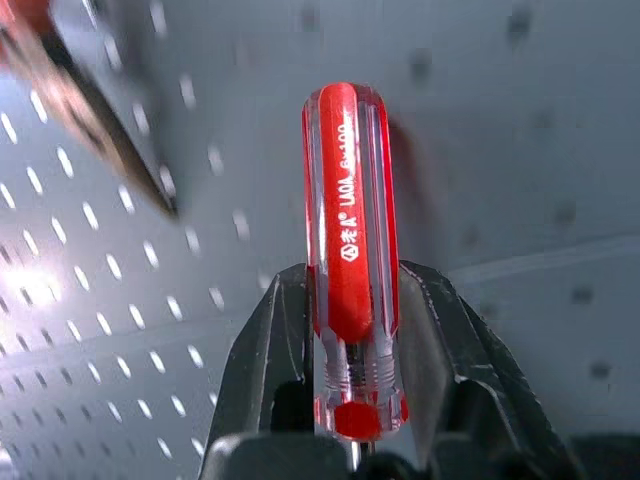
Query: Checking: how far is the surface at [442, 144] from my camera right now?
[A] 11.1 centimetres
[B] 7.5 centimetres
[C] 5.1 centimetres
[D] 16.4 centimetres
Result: A
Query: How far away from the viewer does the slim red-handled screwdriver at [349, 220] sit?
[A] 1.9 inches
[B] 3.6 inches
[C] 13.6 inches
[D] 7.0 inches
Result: B
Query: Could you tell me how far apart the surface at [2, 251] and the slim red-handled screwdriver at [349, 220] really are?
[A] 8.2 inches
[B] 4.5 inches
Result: A
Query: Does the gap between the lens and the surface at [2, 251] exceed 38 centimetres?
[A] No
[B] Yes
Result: A
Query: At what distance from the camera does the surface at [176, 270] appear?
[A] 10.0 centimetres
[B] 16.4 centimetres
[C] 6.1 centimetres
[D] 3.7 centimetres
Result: B
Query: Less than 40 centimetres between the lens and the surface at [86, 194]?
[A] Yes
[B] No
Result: A
